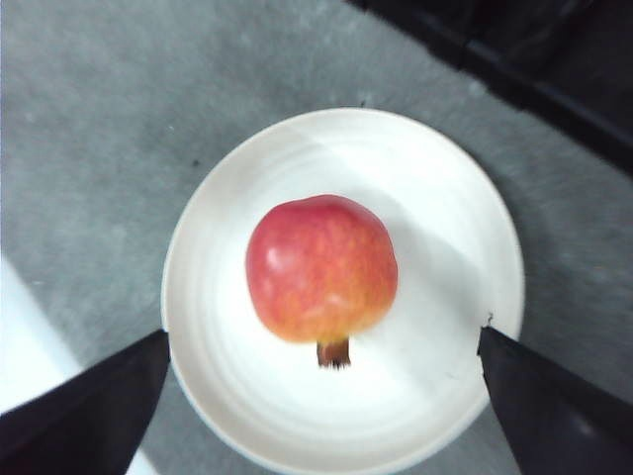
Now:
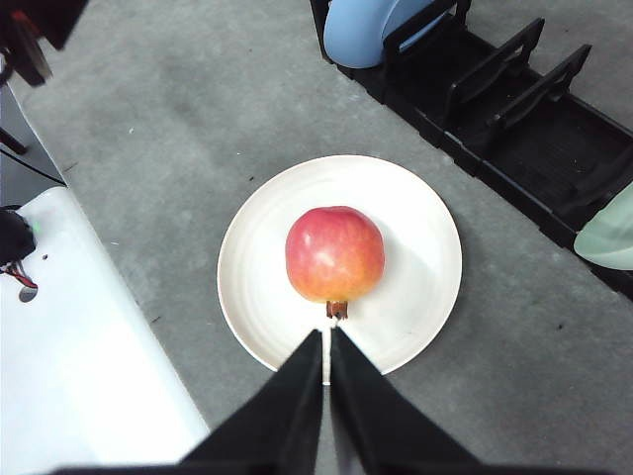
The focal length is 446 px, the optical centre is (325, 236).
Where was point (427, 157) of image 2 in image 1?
[445, 88]
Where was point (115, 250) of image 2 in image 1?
[40, 293]
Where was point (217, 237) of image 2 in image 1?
[164, 258]
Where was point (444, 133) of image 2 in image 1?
[468, 46]
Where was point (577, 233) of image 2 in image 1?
out of view
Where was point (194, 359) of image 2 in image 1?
[162, 437]
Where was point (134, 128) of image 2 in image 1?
[33, 112]
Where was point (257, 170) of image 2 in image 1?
[201, 150]
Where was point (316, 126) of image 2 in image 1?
[273, 65]
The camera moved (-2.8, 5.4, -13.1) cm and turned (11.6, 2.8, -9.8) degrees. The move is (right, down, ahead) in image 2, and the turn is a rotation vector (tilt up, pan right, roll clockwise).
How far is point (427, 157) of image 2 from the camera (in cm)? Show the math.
In image 1: (445, 88)
Lens distortion: small
Corrected for the turn = (445, 88) rotated by (-11.6, -2.8, 9.8) degrees = (432, 203)
Parallax in y = 203 - 157 = 46 px
Pixels from centre = 203 - 236 = -33 px
Depth = (focal length × move down - pixels from centre × move ahead) / parallax = (446 × 5.4 - (-33) × (-13.1)) / 46 = (2408.4 - 432.3) / 46 = 1976.1 / 46 = 43.0 cm
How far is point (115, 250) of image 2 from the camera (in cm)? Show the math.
In image 1: (40, 293)
Lens distortion: small
Corrected for the turn = (40, 293) rotated by (-11.6, -2.8, 9.8) degrees = (-17, 336)
Parallax in x = -17 - 115 = -132 px
Pixels from centre = -17 - 325 = -342 px
Depth = (focal length × move right - pixels from centre × move ahead) / parallax = (446 × (-2.8) - (-342) × (-13.1)) / (-132) = (-1248.8 - 4480.2) / (-132) = -5729 / (-132) = 43.4 cm
